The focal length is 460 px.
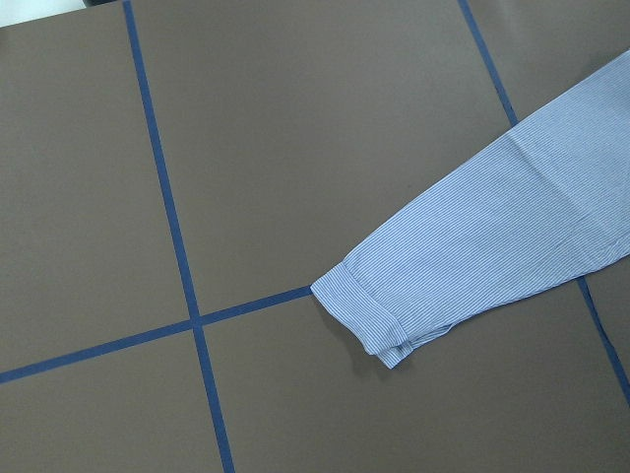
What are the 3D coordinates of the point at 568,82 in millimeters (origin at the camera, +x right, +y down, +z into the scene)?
(302, -187, 544)

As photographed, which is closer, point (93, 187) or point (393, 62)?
point (93, 187)

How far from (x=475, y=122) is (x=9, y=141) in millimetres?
523

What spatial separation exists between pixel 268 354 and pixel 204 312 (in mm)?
77

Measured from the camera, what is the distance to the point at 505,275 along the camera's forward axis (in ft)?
1.591

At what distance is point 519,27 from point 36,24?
0.581m

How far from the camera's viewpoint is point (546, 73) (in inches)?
21.50

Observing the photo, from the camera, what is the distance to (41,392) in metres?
0.442

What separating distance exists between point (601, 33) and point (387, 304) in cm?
43.7

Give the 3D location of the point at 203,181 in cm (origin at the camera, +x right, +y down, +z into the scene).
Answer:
(-12.2, -6.3, 49.9)

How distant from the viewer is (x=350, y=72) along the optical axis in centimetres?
53.7

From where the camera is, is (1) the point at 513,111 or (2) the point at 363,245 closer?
(2) the point at 363,245

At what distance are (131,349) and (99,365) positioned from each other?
0.108ft

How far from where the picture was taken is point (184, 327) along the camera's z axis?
0.461 meters

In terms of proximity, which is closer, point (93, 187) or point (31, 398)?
point (31, 398)

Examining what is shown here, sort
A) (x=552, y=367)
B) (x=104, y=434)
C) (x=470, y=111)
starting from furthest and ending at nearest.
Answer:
(x=470, y=111) → (x=552, y=367) → (x=104, y=434)

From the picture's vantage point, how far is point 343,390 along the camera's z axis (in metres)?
0.453

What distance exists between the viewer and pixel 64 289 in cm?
46.6

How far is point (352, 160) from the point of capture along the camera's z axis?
0.511m

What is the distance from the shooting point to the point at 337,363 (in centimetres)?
45.9

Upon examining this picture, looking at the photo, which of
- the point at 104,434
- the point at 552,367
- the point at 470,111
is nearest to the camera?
the point at 104,434

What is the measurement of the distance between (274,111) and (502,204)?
275 millimetres

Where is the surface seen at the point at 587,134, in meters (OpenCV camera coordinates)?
(0.313, -0.121, 0.527)
